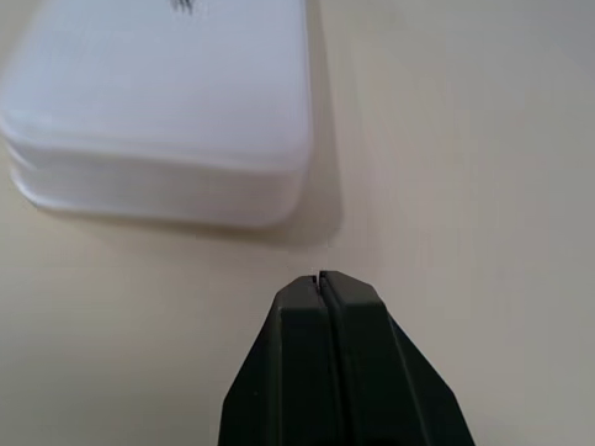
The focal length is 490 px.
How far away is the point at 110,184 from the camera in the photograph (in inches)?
4.43

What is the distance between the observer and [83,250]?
114 mm

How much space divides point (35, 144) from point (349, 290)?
0.074 m

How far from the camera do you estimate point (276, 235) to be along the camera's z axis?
5.06 inches

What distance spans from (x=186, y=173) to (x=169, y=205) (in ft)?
0.044

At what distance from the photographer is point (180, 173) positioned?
109mm

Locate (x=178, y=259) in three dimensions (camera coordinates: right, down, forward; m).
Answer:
(-0.029, 0.009, 0.117)

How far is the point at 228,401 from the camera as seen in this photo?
0.063 metres

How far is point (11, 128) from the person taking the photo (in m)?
0.101

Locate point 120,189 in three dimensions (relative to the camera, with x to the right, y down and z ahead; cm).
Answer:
(-4.2, -0.8, 11.4)

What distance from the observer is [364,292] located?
3.06 inches

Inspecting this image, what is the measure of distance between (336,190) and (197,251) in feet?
0.157

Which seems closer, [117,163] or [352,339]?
[352,339]

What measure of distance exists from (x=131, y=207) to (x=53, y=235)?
0.019 metres

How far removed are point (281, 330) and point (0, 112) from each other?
79mm

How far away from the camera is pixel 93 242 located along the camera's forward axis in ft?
0.380

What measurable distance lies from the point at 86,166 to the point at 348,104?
0.095 m

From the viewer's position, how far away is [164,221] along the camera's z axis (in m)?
0.123

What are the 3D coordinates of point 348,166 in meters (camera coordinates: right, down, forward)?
(0.016, -0.017, 0.153)
